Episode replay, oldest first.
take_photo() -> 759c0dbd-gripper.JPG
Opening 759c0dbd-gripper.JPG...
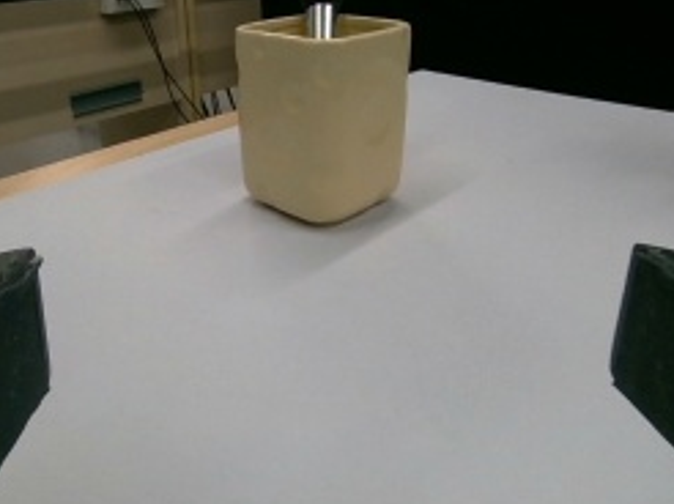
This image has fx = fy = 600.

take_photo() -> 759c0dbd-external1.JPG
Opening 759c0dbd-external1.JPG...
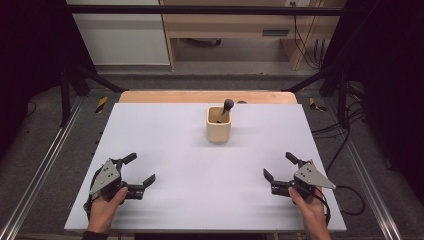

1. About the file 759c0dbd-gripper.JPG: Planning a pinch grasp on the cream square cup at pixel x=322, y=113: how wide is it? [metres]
0.098
